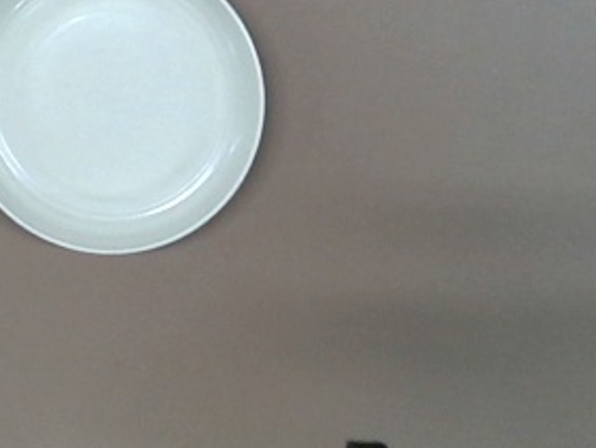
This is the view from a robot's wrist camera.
What distance separates point (397, 436) from the camera? Measure in cm.
Answer: Point (397, 436) sits about 63.5 cm away.
What's the camera depth reading for point (221, 192)? Measure in cm.
Answer: Close to 54.4 cm.
Checking: how far is point (71, 88) from my camera right now? Measure in cm.
Answer: About 52.3 cm from the camera.
Please report the distance between the lens and point (329, 425). Measure in cm.
Answer: 62.4 cm or so.
